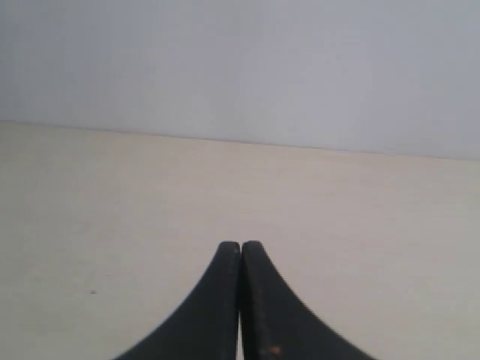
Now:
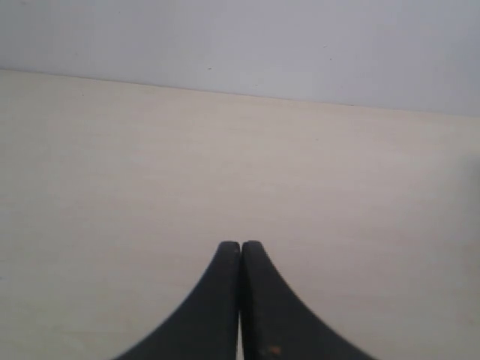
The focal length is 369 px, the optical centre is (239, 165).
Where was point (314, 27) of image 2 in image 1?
[401, 83]
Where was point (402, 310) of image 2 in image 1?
out of view
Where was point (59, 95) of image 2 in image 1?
[157, 157]
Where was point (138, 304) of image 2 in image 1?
out of view
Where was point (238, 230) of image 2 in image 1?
[330, 320]
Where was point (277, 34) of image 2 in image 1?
[361, 91]
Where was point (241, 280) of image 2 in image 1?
on the gripper
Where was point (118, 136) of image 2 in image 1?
[210, 202]
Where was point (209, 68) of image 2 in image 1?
[291, 124]
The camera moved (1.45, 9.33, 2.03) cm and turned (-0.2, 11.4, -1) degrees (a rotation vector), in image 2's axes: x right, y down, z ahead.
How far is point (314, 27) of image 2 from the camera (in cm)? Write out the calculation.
Match in image 1: (401, 83)
Lens distortion: small
With the camera's turn undone = (401, 83) rotated by (0.2, -11.4, 1) degrees = (321, 89)
Parallax in y = 89 - 27 = 62 px
Pixels from centre = 89 - 165 = -76 px
Depth = (focal length · move down - pixels from centre · move ahead) / parallax = (369 · 9.33 - (-76) · 2.03) / 62 = (3442.77 - (-154.28)) / 62 = 3597.05 / 62 = 58.0 cm
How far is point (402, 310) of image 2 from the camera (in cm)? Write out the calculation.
Match in image 1: out of view, so can't triangulate
Depth by eye ≈ 31.2 cm
